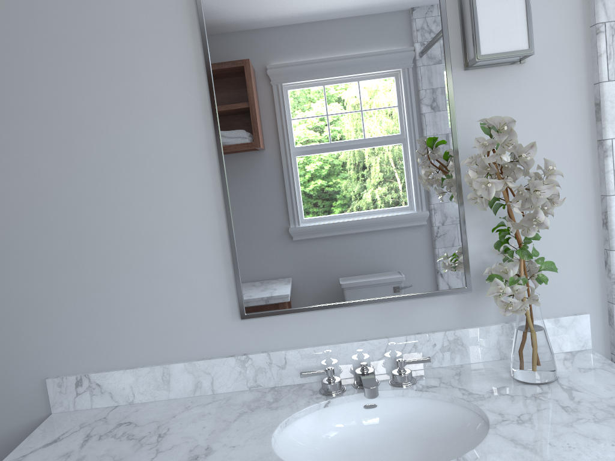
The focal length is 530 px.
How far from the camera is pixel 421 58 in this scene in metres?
1.51

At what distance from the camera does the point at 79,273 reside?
1.60 metres

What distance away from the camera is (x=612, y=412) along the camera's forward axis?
1230 mm

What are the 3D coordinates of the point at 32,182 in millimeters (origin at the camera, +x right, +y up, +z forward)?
(-811, 143, 1572)

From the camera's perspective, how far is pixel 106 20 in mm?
1523

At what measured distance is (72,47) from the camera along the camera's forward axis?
1.53m

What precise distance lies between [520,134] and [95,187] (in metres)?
1.26

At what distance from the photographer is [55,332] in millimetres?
1622

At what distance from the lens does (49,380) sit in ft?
5.31

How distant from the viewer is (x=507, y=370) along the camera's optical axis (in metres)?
1.54

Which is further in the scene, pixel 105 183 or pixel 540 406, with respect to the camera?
pixel 105 183

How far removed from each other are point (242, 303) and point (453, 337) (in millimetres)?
642

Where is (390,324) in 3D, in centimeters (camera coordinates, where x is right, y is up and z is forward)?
(25, -29, 162)

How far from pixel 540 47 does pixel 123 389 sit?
5.23ft

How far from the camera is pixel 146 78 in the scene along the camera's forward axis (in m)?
1.54

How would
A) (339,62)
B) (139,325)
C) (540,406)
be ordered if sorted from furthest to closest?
1. (139,325)
2. (339,62)
3. (540,406)

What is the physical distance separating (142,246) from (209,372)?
1.42 ft

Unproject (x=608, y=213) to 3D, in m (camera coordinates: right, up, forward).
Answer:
(0.88, 0.05, 1.55)

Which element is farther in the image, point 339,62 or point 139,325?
point 139,325

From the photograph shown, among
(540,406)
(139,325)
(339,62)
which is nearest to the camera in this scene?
(540,406)

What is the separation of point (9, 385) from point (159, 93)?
1.01m

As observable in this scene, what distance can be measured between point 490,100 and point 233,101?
747 mm
